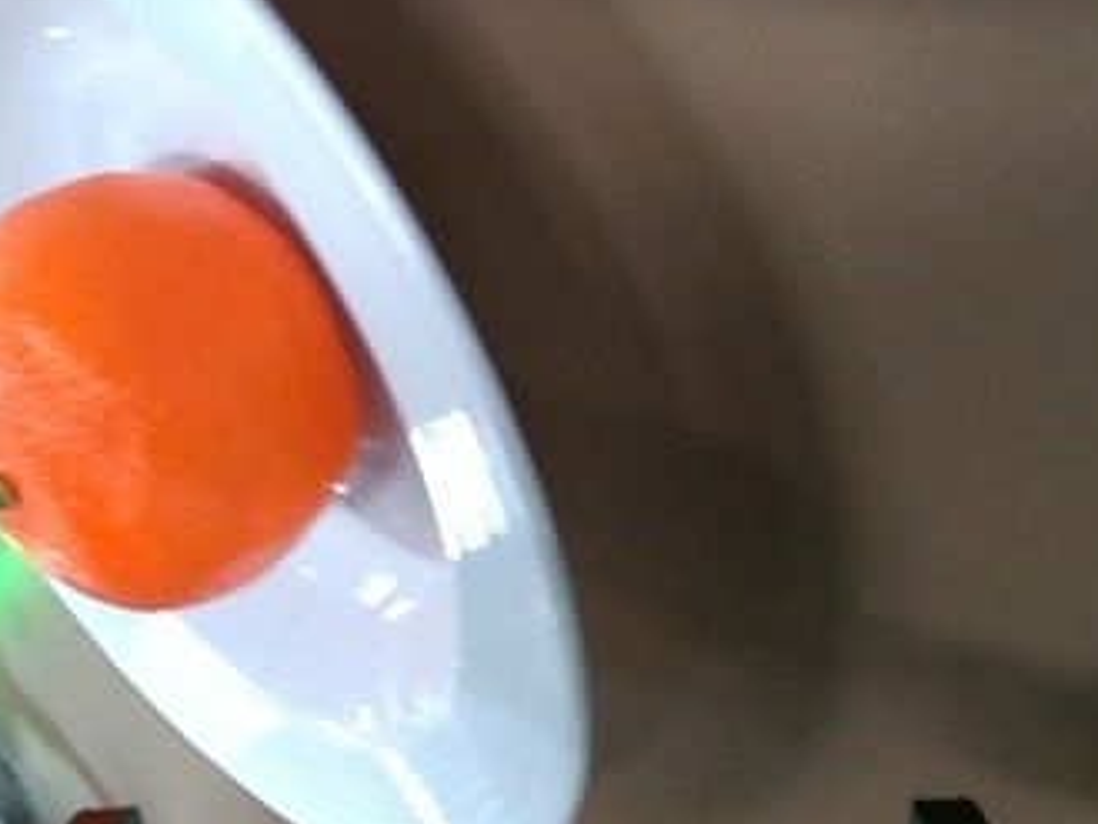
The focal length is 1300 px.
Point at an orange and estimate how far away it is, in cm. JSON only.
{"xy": [148, 391], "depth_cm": 19.1}
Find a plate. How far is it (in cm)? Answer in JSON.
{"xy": [495, 652], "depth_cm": 20.0}
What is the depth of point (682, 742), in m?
0.229
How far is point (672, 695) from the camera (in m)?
0.224
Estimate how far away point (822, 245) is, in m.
0.152
